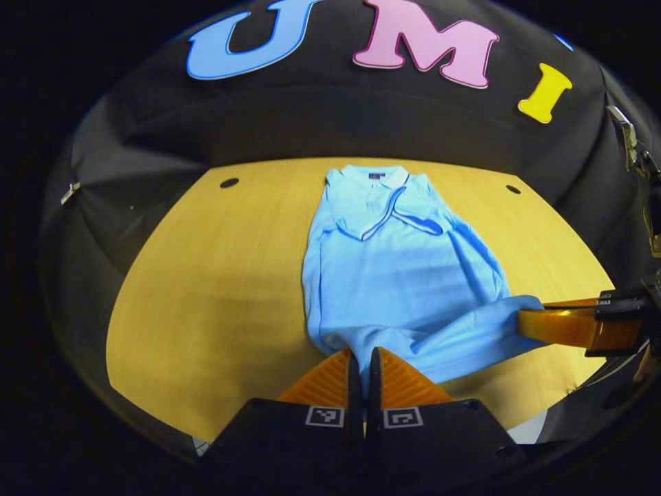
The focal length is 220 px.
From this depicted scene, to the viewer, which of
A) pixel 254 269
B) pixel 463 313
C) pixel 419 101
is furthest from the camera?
pixel 419 101

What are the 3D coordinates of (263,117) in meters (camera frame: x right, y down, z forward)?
(-0.187, -0.371, 0.450)

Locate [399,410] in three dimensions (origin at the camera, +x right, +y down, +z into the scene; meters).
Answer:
(0.022, 0.069, 0.058)

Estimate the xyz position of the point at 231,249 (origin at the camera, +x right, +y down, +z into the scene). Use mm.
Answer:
(-173, 1, 357)

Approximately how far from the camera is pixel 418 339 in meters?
0.142

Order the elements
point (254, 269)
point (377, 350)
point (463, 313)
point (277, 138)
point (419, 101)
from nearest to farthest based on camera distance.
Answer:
point (377, 350) < point (463, 313) < point (254, 269) < point (419, 101) < point (277, 138)

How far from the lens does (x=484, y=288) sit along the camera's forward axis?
0.260 metres

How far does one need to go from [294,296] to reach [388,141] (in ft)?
1.705

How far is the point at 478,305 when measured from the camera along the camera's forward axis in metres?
0.247

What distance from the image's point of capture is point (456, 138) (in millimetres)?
484

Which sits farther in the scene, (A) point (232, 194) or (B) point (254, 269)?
(A) point (232, 194)

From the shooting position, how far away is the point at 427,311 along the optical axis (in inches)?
9.96

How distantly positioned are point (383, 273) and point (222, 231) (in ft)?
1.012

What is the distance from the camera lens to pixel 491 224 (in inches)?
15.06

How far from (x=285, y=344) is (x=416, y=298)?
182 mm

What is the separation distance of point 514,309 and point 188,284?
0.429 meters

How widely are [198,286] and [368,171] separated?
477 millimetres

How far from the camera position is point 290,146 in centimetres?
55.8

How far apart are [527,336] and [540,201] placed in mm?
692

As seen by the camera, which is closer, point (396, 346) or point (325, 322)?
point (396, 346)

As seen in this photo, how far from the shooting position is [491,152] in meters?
0.502

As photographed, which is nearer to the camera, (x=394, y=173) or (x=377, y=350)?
(x=377, y=350)

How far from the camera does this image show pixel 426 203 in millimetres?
417
